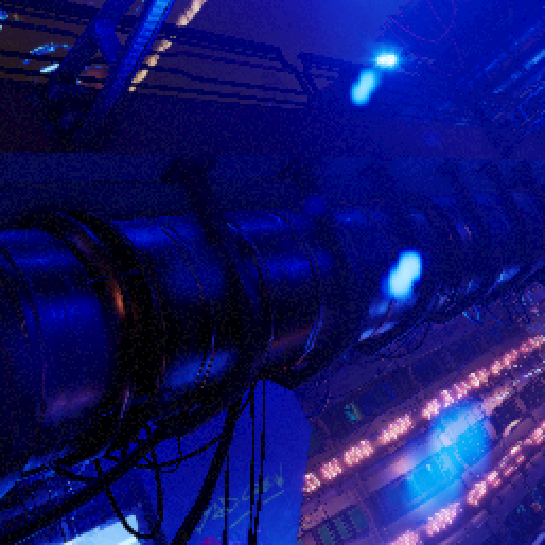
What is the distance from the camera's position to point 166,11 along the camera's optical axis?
14.9ft

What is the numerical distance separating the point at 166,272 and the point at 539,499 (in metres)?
41.4

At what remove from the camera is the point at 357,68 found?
32.1 ft

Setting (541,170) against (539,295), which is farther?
(539,295)

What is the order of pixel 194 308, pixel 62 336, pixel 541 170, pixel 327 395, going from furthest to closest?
pixel 327 395 > pixel 541 170 > pixel 194 308 > pixel 62 336

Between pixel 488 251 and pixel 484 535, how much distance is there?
30039 mm

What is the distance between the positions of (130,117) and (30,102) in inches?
32.2

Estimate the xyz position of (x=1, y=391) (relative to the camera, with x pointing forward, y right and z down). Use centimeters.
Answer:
(437, -151, 62)

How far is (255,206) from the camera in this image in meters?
7.94

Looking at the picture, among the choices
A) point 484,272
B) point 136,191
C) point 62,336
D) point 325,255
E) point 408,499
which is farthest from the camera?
point 408,499

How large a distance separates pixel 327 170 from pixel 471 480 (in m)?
32.5

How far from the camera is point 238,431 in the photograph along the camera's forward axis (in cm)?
2521

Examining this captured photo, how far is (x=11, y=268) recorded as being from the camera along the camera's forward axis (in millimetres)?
4805

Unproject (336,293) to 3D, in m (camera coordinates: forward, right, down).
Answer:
(6.98, 0.69, 0.17)

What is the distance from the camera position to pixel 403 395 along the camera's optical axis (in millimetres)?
37796

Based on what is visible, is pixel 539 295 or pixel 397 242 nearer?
pixel 397 242

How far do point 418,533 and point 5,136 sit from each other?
34.0 m

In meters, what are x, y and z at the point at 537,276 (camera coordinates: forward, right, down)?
(12.06, 4.93, 0.04)

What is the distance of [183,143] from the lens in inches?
235

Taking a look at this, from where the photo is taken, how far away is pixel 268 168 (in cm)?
695

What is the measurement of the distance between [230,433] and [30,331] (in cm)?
345

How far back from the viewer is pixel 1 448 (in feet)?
14.5

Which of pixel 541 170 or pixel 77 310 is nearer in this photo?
pixel 77 310
